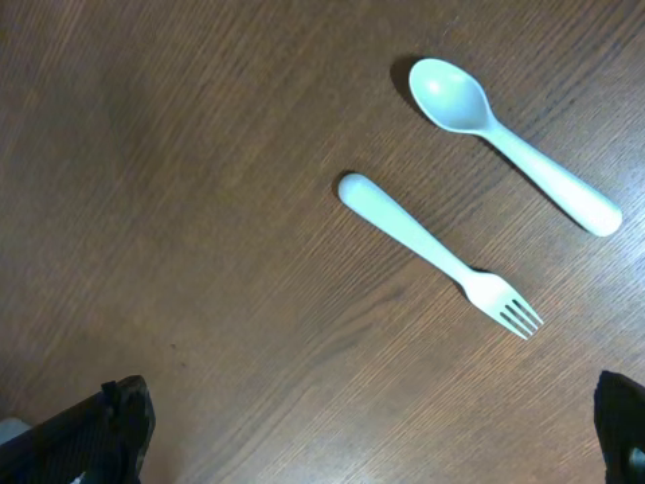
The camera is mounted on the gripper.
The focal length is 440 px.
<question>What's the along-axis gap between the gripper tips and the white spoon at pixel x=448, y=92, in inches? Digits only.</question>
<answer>8</answer>
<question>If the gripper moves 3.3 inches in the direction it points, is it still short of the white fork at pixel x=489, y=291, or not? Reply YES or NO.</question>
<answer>YES</answer>
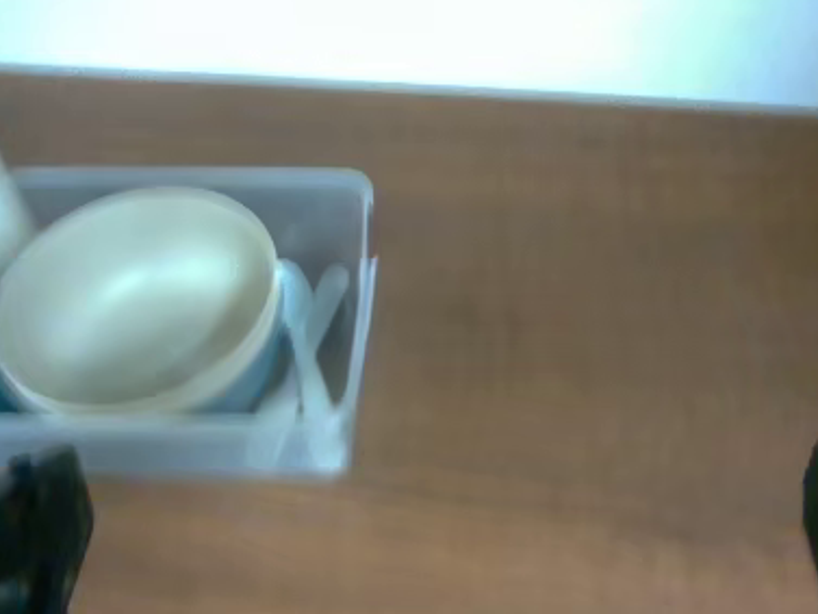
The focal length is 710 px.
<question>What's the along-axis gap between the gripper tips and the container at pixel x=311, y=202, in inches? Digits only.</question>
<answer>15</answer>
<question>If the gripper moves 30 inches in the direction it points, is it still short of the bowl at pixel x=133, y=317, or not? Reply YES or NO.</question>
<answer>NO</answer>
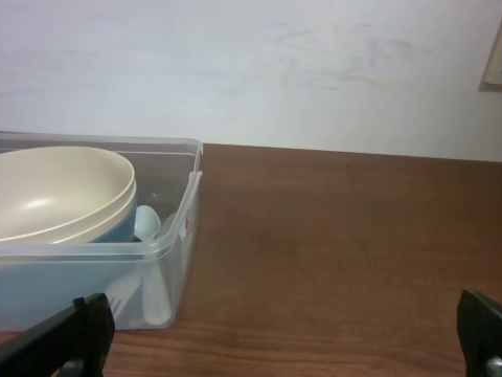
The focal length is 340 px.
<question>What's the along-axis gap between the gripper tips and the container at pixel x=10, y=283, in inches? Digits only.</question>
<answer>4</answer>
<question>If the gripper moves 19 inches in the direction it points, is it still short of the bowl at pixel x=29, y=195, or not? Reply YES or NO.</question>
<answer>NO</answer>
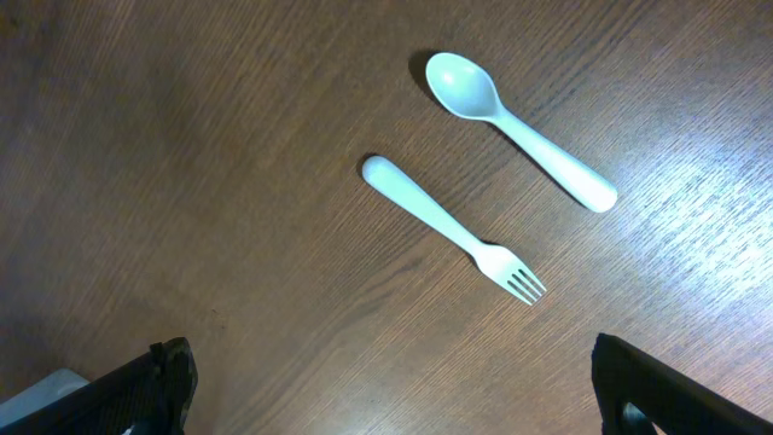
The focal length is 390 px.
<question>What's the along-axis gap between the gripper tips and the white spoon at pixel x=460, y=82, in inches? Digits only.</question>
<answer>8</answer>
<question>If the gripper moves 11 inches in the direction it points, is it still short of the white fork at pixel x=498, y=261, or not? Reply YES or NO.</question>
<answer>NO</answer>
